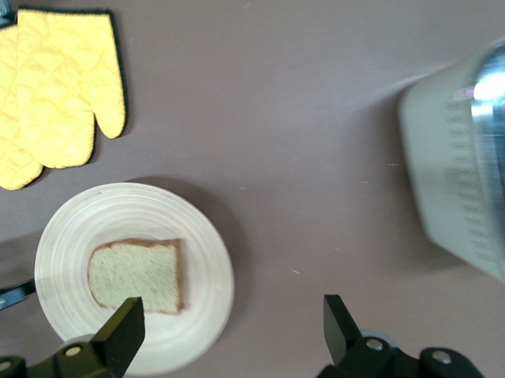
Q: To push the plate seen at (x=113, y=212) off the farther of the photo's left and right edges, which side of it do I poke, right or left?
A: left
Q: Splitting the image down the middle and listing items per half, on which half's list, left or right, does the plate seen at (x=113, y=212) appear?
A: left
